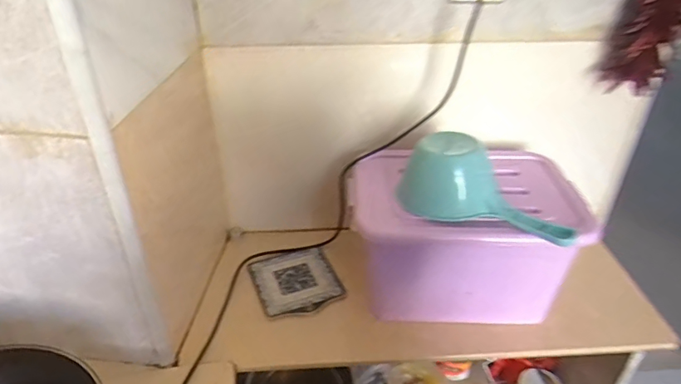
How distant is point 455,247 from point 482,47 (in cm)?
48.1

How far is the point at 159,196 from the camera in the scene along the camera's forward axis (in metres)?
0.70

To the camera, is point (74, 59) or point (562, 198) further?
point (562, 198)

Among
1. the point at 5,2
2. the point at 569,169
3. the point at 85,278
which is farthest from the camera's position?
the point at 569,169

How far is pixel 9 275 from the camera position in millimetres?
667

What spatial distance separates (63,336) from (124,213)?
0.28m

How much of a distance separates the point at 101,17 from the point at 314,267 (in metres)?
0.57

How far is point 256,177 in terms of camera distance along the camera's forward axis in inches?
40.00

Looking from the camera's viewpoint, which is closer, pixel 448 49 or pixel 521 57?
pixel 448 49

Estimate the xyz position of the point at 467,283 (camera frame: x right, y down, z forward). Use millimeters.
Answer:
(200, 143, 761)

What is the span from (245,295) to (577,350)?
563 millimetres

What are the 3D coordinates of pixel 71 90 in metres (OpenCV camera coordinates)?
(-0.275, -0.104, 0.496)

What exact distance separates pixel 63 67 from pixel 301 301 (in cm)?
52.8

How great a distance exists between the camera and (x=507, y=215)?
71.0 centimetres

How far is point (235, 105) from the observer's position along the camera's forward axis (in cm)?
91.8

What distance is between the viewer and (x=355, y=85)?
0.95m

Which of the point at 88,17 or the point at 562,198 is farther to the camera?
the point at 562,198

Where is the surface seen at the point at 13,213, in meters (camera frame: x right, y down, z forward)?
(-0.407, 0.026, 0.605)

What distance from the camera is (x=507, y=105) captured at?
3.701 ft

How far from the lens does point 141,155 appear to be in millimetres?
630

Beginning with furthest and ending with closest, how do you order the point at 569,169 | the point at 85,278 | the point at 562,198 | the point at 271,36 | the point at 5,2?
1. the point at 569,169
2. the point at 271,36
3. the point at 562,198
4. the point at 85,278
5. the point at 5,2

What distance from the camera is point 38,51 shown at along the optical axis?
1.570 feet

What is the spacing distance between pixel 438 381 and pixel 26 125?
98.1 cm
